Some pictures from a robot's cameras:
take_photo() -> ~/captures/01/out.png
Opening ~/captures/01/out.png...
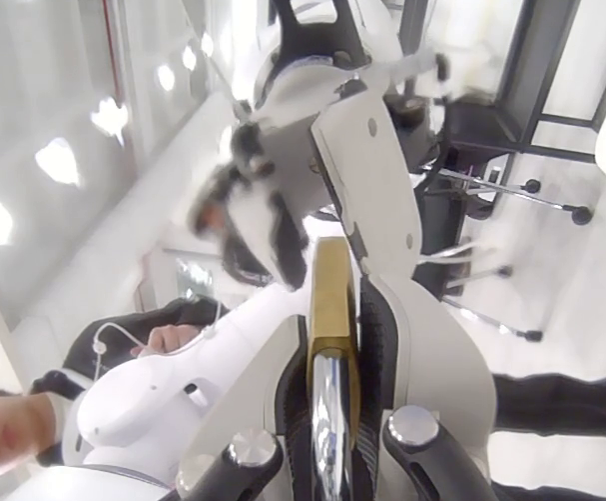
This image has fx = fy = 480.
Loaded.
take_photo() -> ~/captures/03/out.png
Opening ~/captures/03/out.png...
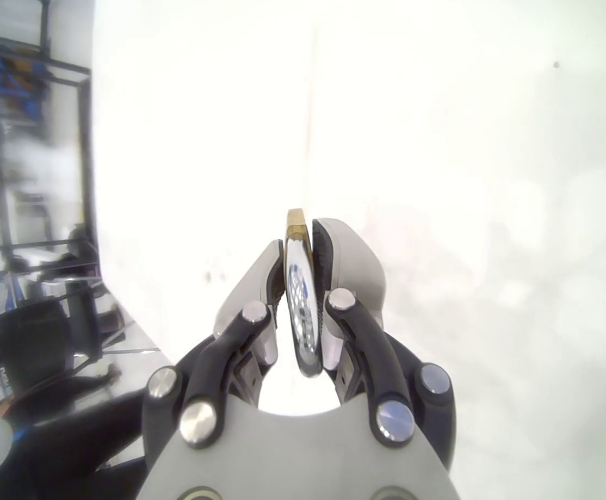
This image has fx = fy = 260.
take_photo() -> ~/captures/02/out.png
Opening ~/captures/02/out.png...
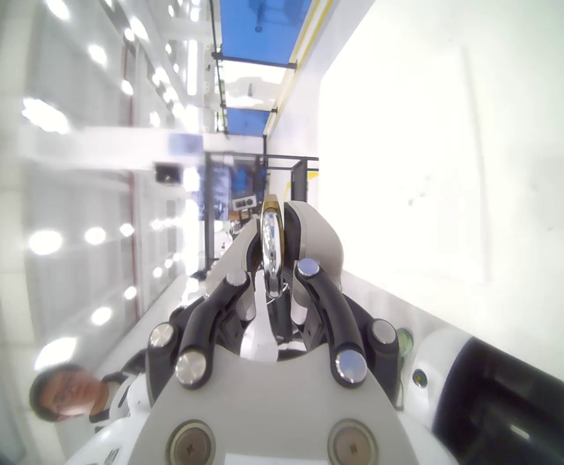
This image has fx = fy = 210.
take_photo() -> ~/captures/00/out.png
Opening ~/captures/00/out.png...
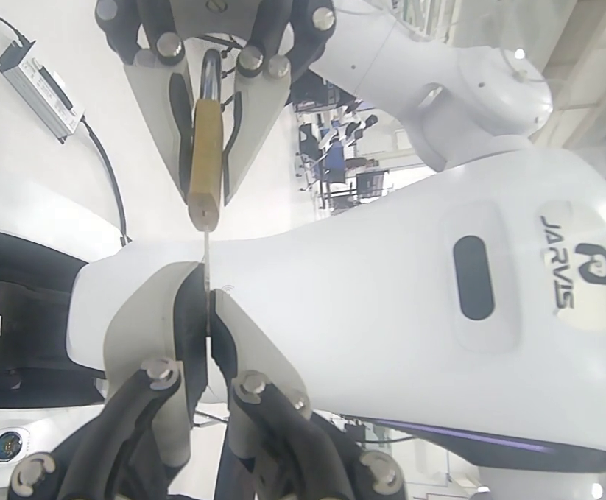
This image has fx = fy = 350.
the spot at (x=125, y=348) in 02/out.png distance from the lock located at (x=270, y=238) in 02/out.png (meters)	5.17
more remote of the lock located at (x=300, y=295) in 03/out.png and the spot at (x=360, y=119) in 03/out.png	spot at (x=360, y=119) in 03/out.png
